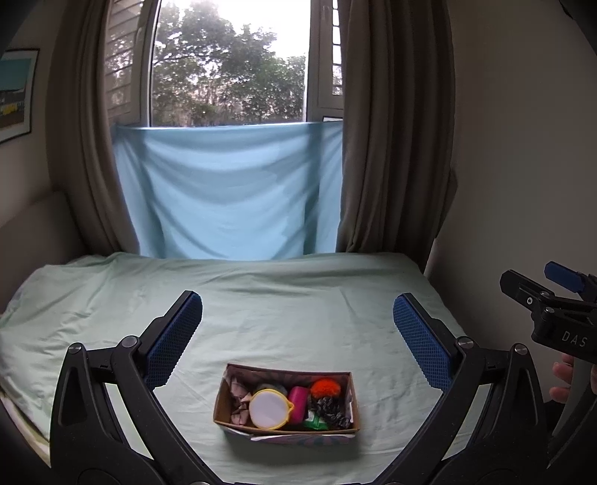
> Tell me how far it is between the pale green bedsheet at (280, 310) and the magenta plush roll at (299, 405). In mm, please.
414 mm
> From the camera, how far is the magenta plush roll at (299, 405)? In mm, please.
425 mm
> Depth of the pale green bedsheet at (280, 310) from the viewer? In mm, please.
817 mm
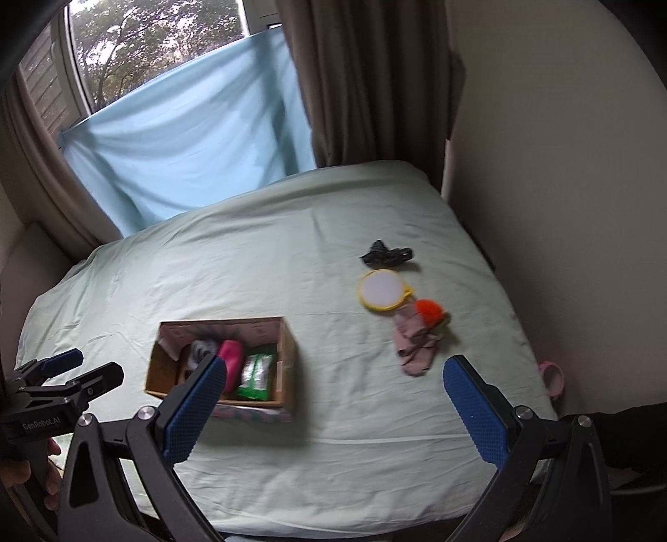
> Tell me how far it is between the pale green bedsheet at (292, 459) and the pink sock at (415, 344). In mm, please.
298 mm
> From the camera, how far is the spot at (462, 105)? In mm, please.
608 mm
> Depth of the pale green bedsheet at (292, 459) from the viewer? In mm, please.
363 mm
